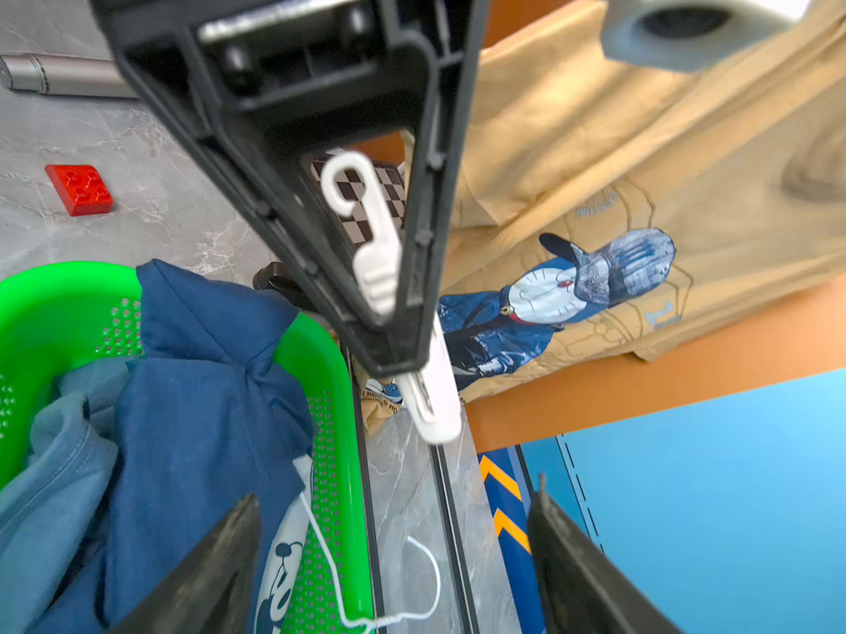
**Compared with the jaws, is the green plastic basket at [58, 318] on the left or the right?**
left

**How far forward, along the gripper's axis, is the green plastic basket from the tips of the jaws? Roughly is fine.**
146 millimeters

